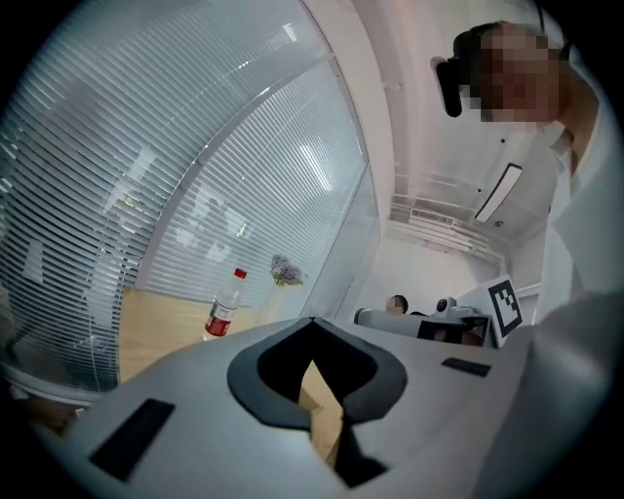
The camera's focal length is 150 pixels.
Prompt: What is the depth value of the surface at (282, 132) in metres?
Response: 0.57 meters

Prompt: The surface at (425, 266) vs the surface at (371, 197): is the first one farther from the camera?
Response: Yep

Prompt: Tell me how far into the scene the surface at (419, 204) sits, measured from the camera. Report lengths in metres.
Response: 2.78 meters

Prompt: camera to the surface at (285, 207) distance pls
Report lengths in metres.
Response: 0.74 meters

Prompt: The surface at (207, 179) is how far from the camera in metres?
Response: 0.41 meters

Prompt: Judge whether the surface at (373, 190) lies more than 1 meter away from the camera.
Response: Yep

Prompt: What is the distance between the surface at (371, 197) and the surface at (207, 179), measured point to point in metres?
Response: 1.85 meters

